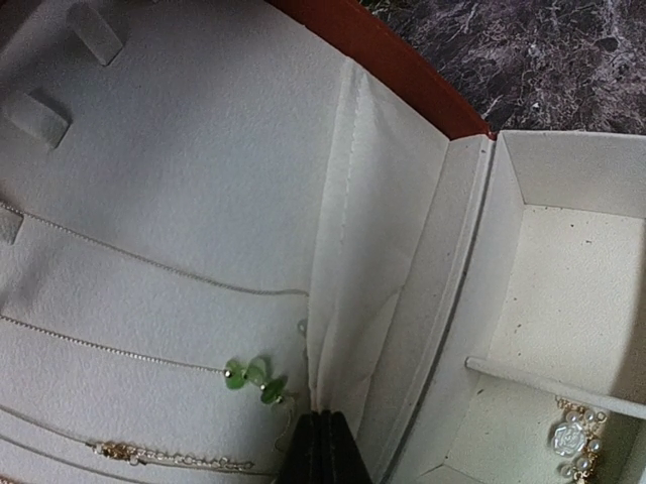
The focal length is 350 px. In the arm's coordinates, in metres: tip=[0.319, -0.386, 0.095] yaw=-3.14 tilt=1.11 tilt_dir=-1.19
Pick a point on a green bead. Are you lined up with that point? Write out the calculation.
Green bead: at (234, 370)
Spot straight below the gripper: (358, 426)
Offset right in the image ≈ -0.011 m
Offset up in the image ≈ 0.015 m
Image right, in the arm's axes = (cos(yaw), sin(yaw)) = (cos(-3.14), sin(-3.14)) = (-1.000, -0.002)
Image up, in the arm's axes = (-sin(yaw), cos(yaw)) = (0.002, -1.000)
Move = offset right × image right + offset up × image up = -0.011 × (-1.000, -0.002) + 0.015 × (0.002, -1.000) = (0.011, -0.015) m
Goal = tip + move = (0.319, -0.386) + (0.011, -0.015) = (0.330, -0.401) m
Distance to move = √(0.011² + (-0.015)²) = 0.019 m
Lined up (within 0.02 m)? 0.019 < 0.02, so yes
